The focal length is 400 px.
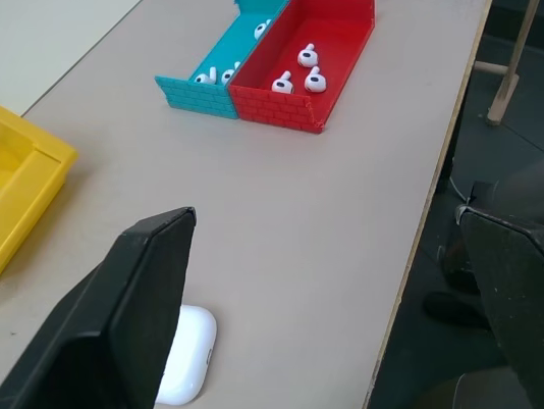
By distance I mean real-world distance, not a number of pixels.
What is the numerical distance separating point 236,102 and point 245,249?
12.2cm

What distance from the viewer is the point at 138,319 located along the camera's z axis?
0.068 m

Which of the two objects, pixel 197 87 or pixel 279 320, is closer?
pixel 279 320

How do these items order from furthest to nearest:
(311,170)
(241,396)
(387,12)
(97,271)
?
(387,12), (311,170), (241,396), (97,271)

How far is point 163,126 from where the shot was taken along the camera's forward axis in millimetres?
338

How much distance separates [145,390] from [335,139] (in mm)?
242

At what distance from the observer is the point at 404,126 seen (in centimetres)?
28.3

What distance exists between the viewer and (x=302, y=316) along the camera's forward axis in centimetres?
22.3

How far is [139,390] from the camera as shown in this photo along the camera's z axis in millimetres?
70

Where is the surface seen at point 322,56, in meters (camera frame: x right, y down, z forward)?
(0.044, -0.129, 0.344)

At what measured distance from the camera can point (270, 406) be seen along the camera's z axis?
0.657 ft

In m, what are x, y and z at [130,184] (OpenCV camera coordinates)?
(-0.107, -0.016, 0.308)

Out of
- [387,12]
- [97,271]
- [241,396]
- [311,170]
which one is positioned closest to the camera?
[97,271]

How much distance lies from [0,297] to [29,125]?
0.120 metres

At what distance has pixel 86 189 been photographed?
1.034 feet

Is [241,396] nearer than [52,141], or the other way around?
[241,396]

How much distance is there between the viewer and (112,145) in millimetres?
339

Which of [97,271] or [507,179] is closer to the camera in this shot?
[97,271]

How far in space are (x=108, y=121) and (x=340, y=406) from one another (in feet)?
0.978

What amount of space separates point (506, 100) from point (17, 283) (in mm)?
1251

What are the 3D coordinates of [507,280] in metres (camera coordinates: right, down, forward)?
(0.049, 0.016, 0.080)

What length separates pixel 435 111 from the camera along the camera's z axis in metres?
0.285

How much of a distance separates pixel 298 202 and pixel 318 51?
0.159 meters
